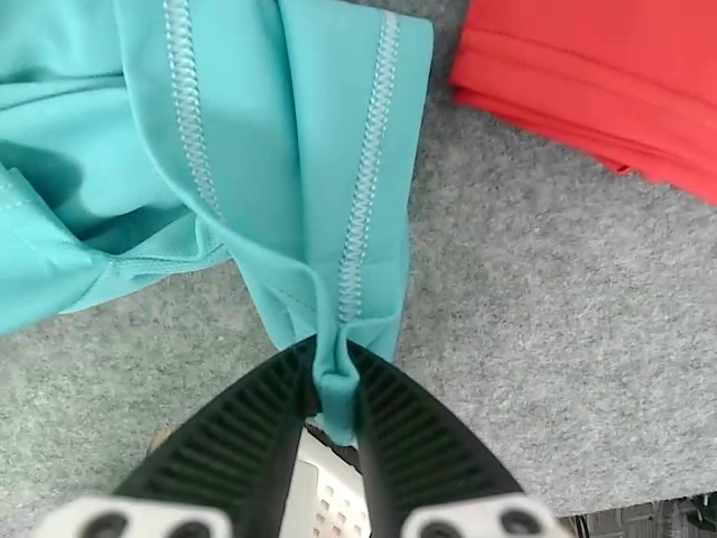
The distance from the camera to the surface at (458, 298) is 20.9 centimeters.
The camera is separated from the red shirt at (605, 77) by 14.8 centimeters.
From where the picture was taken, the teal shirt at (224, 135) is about 14.3 centimeters away.
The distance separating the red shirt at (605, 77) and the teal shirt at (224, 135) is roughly 11.1 centimeters.
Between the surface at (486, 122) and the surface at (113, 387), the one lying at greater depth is the surface at (113, 387).
